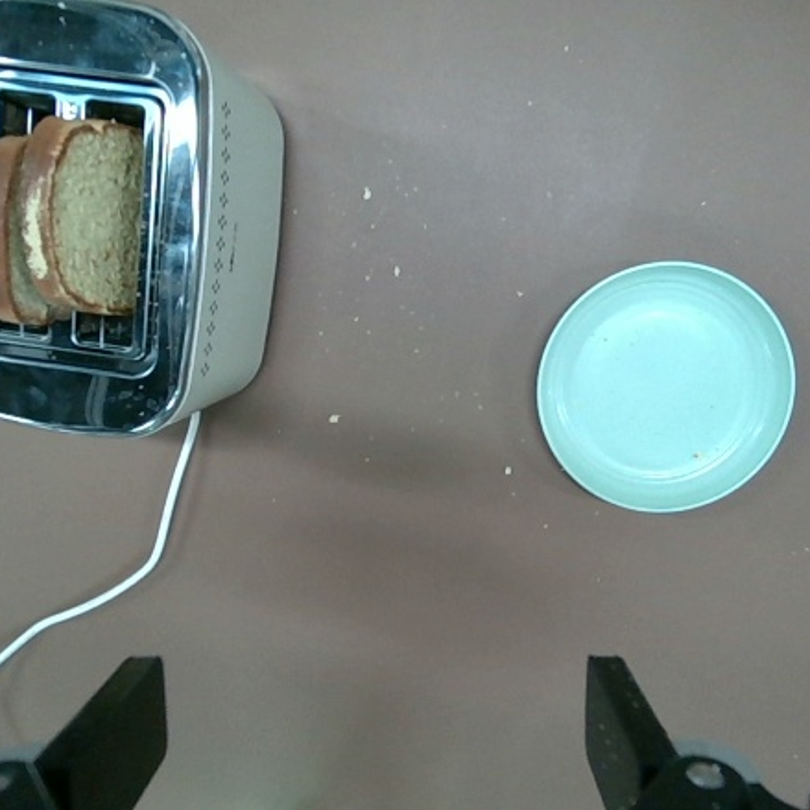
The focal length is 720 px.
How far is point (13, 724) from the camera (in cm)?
67.0
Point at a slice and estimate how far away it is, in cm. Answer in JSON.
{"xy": [82, 163], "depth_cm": 37.6}
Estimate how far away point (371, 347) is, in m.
0.586
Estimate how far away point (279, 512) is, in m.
0.615
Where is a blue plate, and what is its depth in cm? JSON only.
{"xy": [665, 384], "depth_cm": 56.9}
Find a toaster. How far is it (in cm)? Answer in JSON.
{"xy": [78, 52], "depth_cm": 38.7}
